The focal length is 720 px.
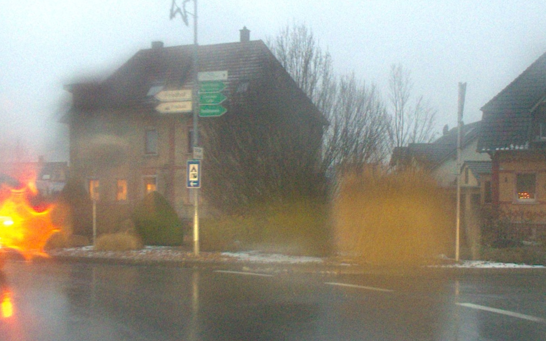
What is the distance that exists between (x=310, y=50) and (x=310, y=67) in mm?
557

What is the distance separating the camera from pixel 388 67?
2609 centimetres

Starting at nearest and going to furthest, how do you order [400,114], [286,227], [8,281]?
[8,281]
[286,227]
[400,114]

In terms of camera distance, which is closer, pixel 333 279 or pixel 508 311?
pixel 508 311

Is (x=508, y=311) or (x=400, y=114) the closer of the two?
(x=508, y=311)

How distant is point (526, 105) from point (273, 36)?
765 inches

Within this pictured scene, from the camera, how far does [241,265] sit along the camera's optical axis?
15.8m

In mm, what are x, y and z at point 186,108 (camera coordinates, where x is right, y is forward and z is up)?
(-2120, 17744, 1449)

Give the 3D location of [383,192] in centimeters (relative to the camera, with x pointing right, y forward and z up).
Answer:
(251, 1657, -48)

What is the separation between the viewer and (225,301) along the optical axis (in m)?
22.9

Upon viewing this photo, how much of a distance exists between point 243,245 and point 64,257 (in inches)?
203

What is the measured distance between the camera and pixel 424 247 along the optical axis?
16.5 m

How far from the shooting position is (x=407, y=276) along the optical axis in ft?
50.0

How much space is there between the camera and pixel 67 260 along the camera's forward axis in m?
17.7

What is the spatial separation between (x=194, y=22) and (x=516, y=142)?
2421 cm

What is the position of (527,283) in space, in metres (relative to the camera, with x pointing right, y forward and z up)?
(5.59, 16.10, -2.36)

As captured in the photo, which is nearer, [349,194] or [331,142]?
[349,194]

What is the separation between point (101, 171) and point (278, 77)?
6.56 meters

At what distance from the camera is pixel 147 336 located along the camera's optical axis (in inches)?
293

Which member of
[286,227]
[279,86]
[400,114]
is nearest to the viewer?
[286,227]

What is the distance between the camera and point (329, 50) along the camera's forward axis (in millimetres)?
24926

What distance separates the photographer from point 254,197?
2428 cm

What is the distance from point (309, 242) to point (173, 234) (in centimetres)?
818
